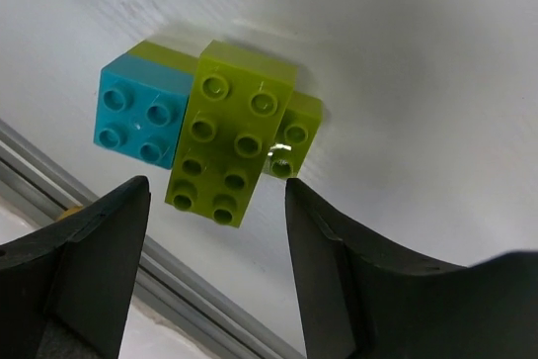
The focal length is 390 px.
Prompt: If crop_x is updated from the cyan brick seen at x=144, y=94's center x to the long lime green brick seen at x=243, y=88's center x, does the crop move toward the left or right?
A. left
B. right
Response: B

Prompt: To touch the smaller lime brick seen at x=299, y=124 and then the cyan brick seen at x=144, y=94, should the gripper travel to the right or left?
A. left
B. right
Response: A

